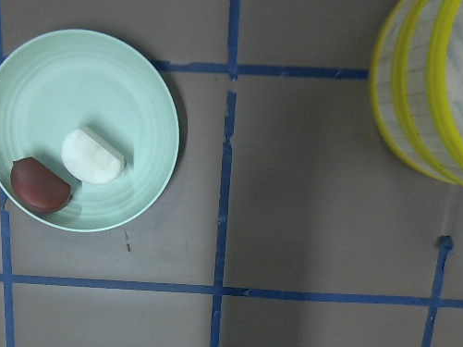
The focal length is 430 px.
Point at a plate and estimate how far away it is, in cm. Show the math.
Pixel: (70, 79)
Endpoints: (79, 30), (79, 230)
Apparent span = 230 - 30 = 200 px
True span ≈ 19.5 cm
Distance = focal length * true span / apparent span = 430 * 19.5 / 200 = 41.9 cm
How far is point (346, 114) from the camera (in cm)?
43.6
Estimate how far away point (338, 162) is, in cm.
44.6
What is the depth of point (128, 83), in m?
0.43
